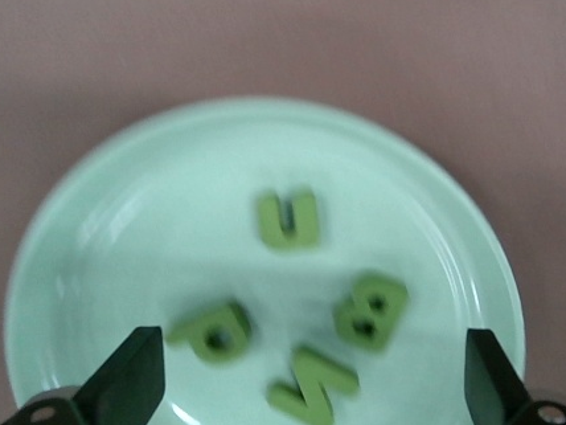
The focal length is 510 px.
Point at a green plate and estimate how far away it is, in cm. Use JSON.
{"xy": [147, 236], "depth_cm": 20.8}
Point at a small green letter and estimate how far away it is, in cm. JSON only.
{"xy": [217, 335], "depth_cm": 21.3}
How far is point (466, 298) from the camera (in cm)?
20.6
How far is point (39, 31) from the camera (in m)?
0.20
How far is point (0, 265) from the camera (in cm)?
21.7
